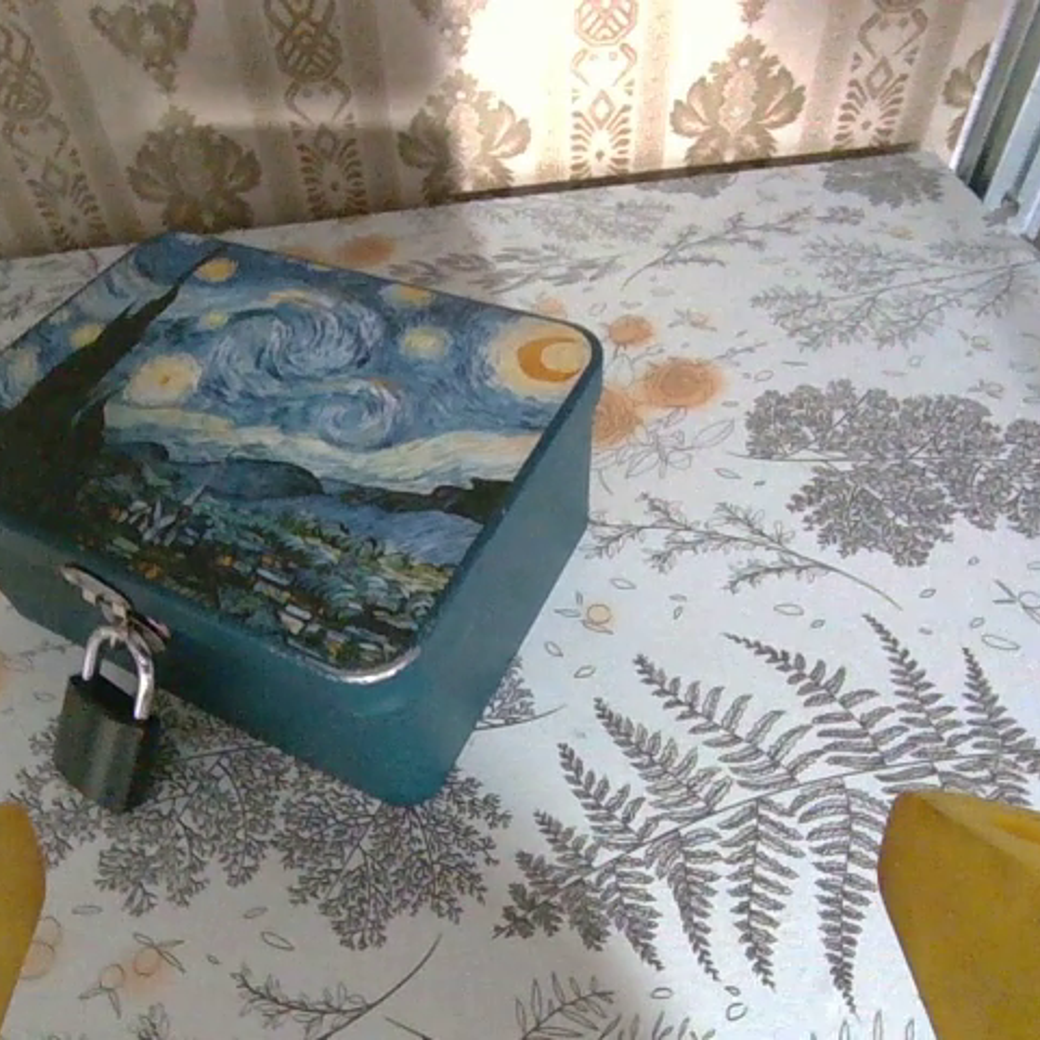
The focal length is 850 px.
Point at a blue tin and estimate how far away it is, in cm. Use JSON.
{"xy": [317, 464], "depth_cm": 21.8}
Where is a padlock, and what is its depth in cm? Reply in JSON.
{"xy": [109, 731], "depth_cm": 22.8}
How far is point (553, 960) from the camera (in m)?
0.20
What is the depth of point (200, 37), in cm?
39.1
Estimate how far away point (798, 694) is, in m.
0.25
